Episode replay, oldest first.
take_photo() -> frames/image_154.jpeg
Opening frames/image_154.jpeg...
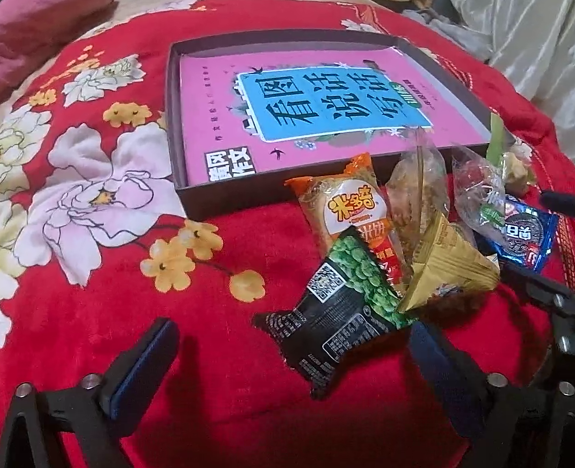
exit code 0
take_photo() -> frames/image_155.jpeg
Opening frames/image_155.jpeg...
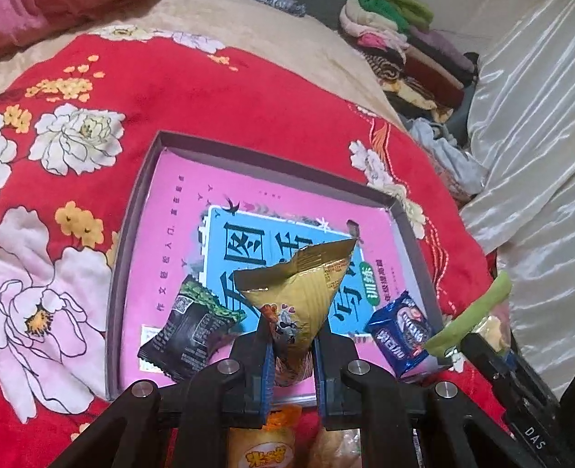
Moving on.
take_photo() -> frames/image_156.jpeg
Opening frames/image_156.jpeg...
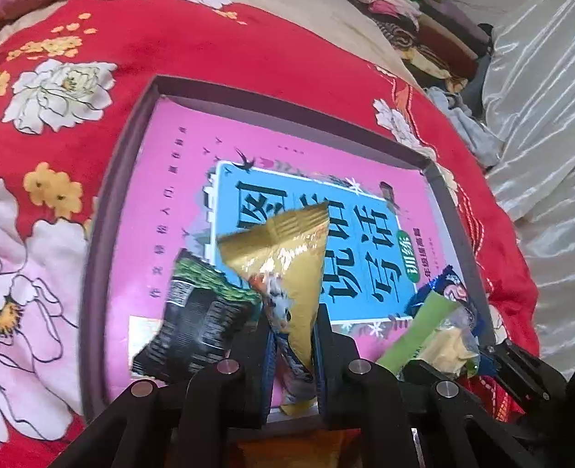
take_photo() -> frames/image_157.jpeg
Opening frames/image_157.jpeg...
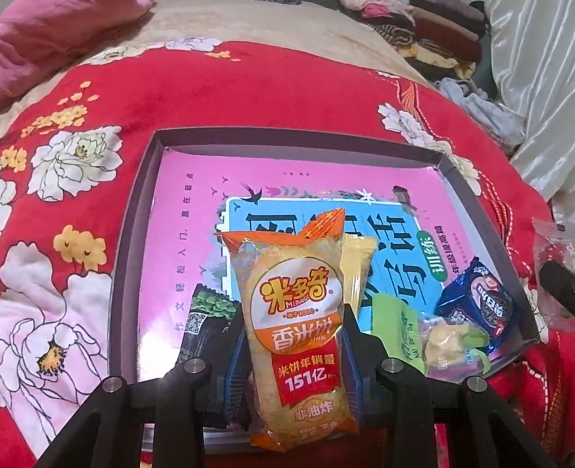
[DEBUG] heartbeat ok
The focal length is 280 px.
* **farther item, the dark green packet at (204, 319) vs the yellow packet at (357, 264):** The yellow packet
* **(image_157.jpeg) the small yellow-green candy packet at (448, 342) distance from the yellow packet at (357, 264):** 8 cm
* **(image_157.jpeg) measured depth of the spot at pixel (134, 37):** 50 cm
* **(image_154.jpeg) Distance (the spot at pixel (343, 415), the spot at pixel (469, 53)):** 63 cm
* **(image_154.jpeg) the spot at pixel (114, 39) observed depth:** 31 cm
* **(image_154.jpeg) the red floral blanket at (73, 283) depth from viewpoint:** 13 cm
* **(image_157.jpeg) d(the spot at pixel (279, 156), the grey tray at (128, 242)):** 15 cm
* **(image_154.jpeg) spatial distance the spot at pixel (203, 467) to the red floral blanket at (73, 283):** 13 cm
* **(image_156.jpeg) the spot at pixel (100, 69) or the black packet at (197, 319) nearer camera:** The black packet at (197, 319)
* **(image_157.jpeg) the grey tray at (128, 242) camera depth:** 15 cm
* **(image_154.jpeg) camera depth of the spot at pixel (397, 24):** 45 cm
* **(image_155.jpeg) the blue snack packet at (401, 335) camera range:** 23 cm
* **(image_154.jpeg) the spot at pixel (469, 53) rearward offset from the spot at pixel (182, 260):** 26 cm
